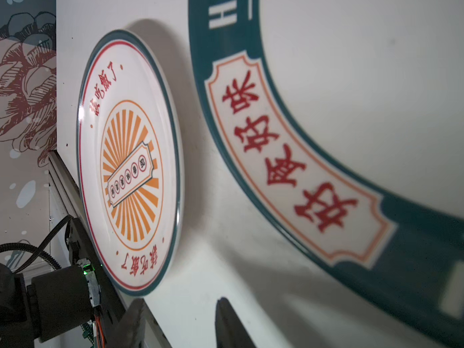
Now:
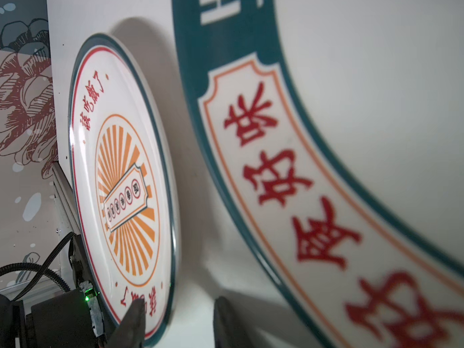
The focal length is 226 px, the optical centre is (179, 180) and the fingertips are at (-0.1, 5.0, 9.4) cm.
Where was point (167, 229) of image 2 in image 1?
[172, 190]
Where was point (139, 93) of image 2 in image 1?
[155, 78]
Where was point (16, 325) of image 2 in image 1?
[18, 293]
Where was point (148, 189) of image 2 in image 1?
[154, 162]
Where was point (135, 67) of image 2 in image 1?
[152, 56]
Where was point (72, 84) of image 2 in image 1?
[85, 73]
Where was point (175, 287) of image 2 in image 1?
[176, 237]
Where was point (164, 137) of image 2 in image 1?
[175, 113]
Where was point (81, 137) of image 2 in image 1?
[89, 122]
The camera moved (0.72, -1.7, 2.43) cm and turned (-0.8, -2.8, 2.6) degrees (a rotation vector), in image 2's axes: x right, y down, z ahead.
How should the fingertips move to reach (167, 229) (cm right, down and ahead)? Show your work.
In image 1: (172, 190)
Lens distortion: small
With the camera's turn undone = (172, 190) rotated by (0.8, 2.8, -2.6) degrees = (183, 187)
Parallax in y = 187 - 229 = -42 px
Pixels from centre = 187 - 180 = 7 px
Depth = (focal length · move down - pixels from centre · move ahead) / parallax = (226 · (-1.7) - 7 · 2.43) / (-42) = (-384.2 - 17.01) / (-42) = -401.21 / (-42) = 9.6 cm
Right of the camera ≈ -0.5 cm
Down from the camera ≈ 1.9 cm
From the fingertips = (right, down, depth) - fingertips = (-0.5, 1.9, 9.6) - (-0.1, 5.0, 9.4) = (-0.4, -3.1, 0.2) cm
Would closing now pinch that exact spot? no
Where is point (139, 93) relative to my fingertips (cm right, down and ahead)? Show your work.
In image 1: (155, 78)
Lens distortion: small
With the camera's turn undone = (155, 78) rotated by (0.8, 2.8, -2.6) degrees = (161, 76)
Parallax in x = 161 - 139 = 22 px
Pixels from centre = 161 - 179 = -18 px
Depth = (focal length · move right - pixels from centre · move ahead) / parallax = (226 · 0.72 - (-18) · 2.43) / 22 = (162.72 - (-43.74)) / 22 = 206.46 / 22 = 9.4 cm
Right of the camera ≈ -1.7 cm
Down from the camera ≈ -3.4 cm
From the fingertips = (right, down, depth) - fingertips = (-1.7, -3.4, 9.4) - (-0.1, 5.0, 9.4) = (-1.6, -8.4, 0.0) cm
Would closing now pinch that exact spot? no
